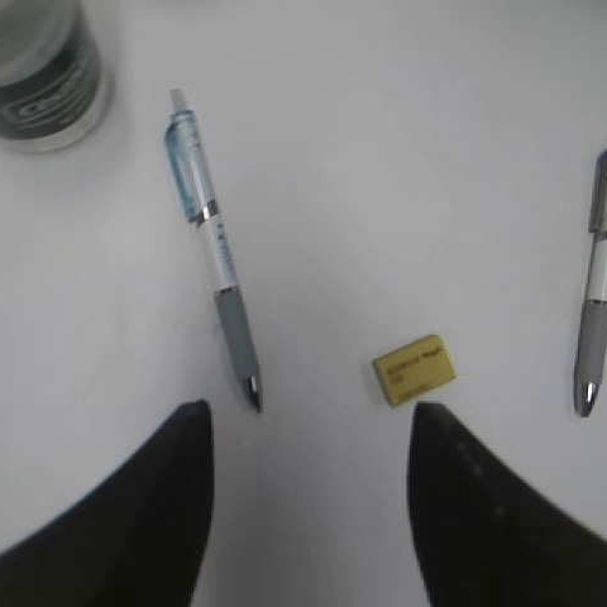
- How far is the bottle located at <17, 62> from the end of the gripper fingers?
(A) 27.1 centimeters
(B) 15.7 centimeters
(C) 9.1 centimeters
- B
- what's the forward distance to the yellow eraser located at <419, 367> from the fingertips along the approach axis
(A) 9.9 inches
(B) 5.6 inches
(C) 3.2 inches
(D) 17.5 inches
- B
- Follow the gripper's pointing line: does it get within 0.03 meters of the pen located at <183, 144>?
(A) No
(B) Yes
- A
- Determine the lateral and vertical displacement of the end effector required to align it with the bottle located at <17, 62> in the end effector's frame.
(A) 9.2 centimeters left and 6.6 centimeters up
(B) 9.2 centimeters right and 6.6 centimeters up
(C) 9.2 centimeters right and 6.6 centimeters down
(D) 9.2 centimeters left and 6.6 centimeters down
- A
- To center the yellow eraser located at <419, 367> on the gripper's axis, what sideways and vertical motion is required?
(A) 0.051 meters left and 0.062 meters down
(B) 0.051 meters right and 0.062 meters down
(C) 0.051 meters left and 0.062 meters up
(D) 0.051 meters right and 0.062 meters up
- B
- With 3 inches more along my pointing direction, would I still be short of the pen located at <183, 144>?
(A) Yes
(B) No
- A
